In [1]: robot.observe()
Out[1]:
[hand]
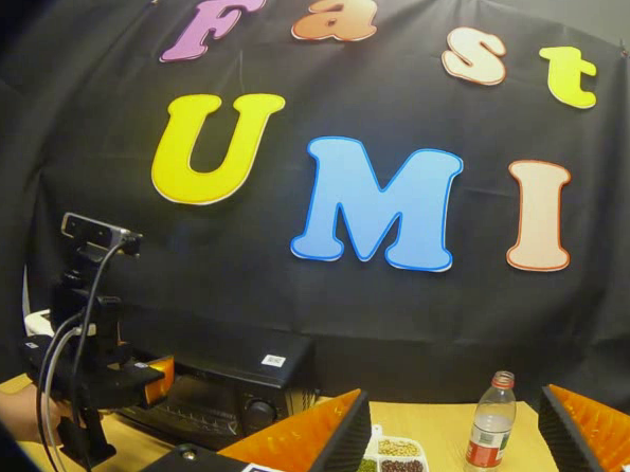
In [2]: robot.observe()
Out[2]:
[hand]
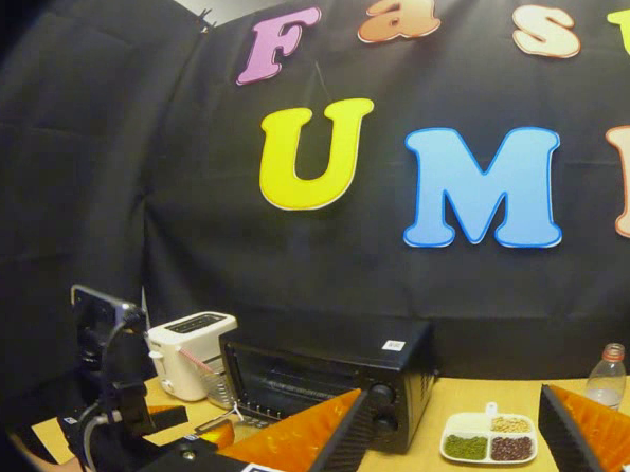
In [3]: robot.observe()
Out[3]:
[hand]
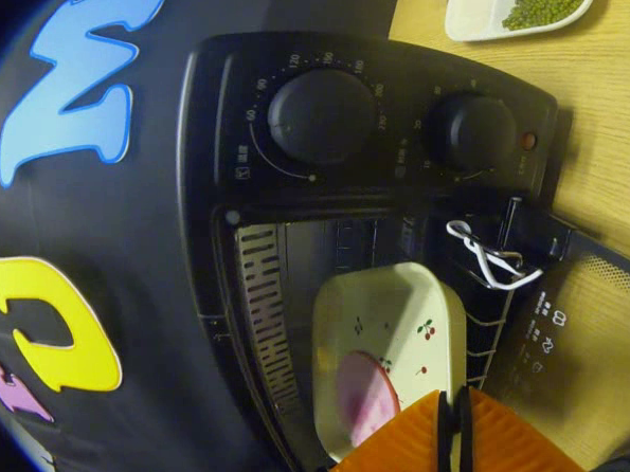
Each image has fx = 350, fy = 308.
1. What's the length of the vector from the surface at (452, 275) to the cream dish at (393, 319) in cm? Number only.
4.1
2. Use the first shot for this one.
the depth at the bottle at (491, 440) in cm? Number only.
34.7
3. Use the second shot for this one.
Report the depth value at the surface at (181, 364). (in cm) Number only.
61.5
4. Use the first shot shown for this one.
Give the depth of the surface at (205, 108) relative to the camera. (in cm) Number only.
82.5
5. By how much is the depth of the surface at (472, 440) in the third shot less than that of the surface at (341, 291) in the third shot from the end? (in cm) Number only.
61.4
